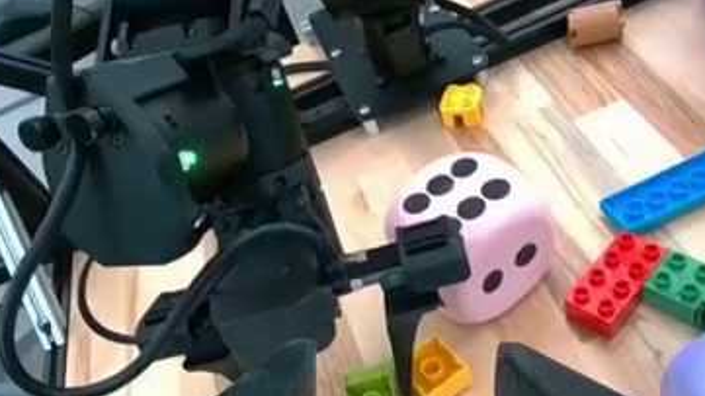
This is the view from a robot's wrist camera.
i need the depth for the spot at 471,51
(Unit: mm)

About 574mm.

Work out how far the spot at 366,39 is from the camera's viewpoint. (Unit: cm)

The camera is 57.0cm from the spot at 366,39.

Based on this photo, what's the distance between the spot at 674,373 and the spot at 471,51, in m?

Roughly 0.360m in a straight line.

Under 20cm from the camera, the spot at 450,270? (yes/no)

No.

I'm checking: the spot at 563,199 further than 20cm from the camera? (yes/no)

Yes.

